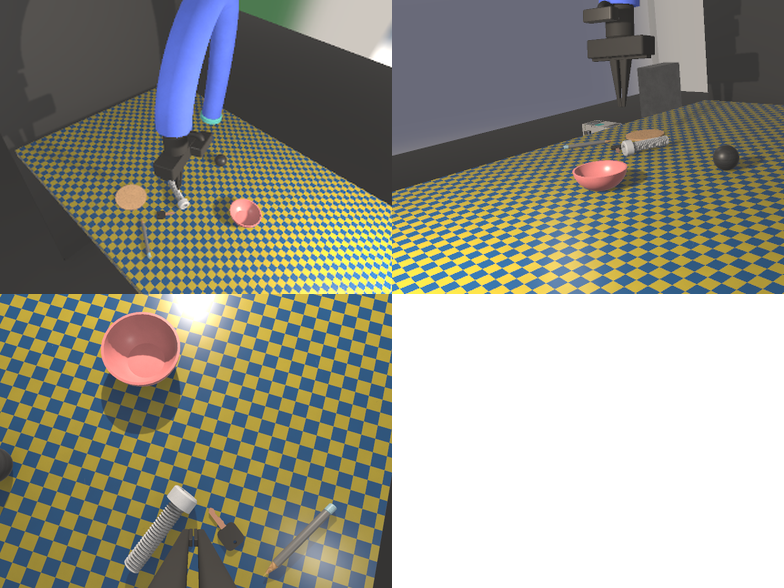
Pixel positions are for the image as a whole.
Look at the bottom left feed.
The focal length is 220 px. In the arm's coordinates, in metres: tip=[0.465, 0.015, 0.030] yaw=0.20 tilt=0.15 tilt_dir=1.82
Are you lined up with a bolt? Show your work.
Bolt: pixel (160, 528)
Spot straight below the gripper: (194, 510)
Error right in the picture ≈ -0.035 m
Error up in the picture ≈ -0.014 m
Picture right, in the arm's axes = (cos(yaw), sin(yaw)) = (cos(0.20), sin(0.20)) = (0.980, 0.199)
Picture up, in the arm's axes = (-sin(yaw), cos(yaw)) = (-0.199, 0.980)
Move = error right * picture right + error up * picture up = -0.035 * (0.980, 0.199) + (-0.014) * (-0.199, 0.980) = (-0.032, -0.021) m
Goal = tip + move = (0.465, 0.015) + (-0.032, -0.021) = (0.433, -0.006) m
Distance to move = sqrt((-0.032)^2 + (-0.021)^2) = 0.038 m
Lined up (within 0.02 m)? 0.038 >= 0.02, so no
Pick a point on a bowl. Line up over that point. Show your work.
Bowl: pixel (140, 349)
Spot straight below the gripper: (194, 510)
Error right in the picture ≈ -0.071 m
Error up in the picture ≈ 0.197 m
Picture right, in the arm's axes = (cos(yaw), sin(yaw)) = (cos(0.20), sin(0.20)) = (0.980, 0.199)
Picture up, in the arm's axes = (-sin(yaw), cos(yaw)) = (-0.199, 0.980)
Move = error right * picture right + error up * picture up = -0.071 * (0.980, 0.199) + 0.197 * (-0.199, 0.980) = (-0.109, 0.179) m
Goal = tip + move = (0.465, 0.015) + (-0.109, 0.179) = (0.356, 0.194) m
Distance to move = sqrt((-0.109)^2 + 0.179^2) = 0.210 m
Lined up to begin with (within 0.02 m)? 0.210 >= 0.02, so no
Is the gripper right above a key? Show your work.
Key: pixel (227, 532)
Spot straight below the gripper: (194, 510)
Error right in the picture ≈ 0.038 m
Error up in the picture ≈ -0.023 m
Picture right, in the arm's axes = (cos(yaw), sin(yaw)) = (cos(0.20), sin(0.20)) = (0.980, 0.199)
Picture up, in the arm's axes = (-sin(yaw), cos(yaw)) = (-0.199, 0.980)
Move = error right * picture right + error up * picture up = 0.038 * (0.980, 0.199) + (-0.023) * (-0.199, 0.980) = (0.042, -0.015) m
Goal = tip + move = (0.465, 0.015) + (0.042, -0.015) = (0.507, 0.000) m
Distance to move = sqrt(0.042^2 + (-0.015)^2) = 0.045 m
Lined up (within 0.02 m)? 0.045 >= 0.02, so no
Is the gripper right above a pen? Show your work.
Pen: pixel (301, 538)
Spot straight below the gripper: (194, 510)
Error right in the picture ≈ 0.117 m
Error up in the picture ≈ -0.027 m
Picture right, in the arm's axes = (cos(yaw), sin(yaw)) = (cos(0.20), sin(0.20)) = (0.980, 0.199)
Picture up, in the arm's axes = (-sin(yaw), cos(yaw)) = (-0.199, 0.980)
Move = error right * picture right + error up * picture up = 0.117 * (0.980, 0.199) + (-0.027) * (-0.199, 0.980) = (0.120, -0.003) m
Goal = tip + move = (0.465, 0.015) + (0.120, -0.003) = (0.585, 0.012) m
Distance to move = sqrt(0.120^2 + (-0.003)^2) = 0.120 m
Lined up (within 0.02 m)? 0.120 >= 0.02, so no
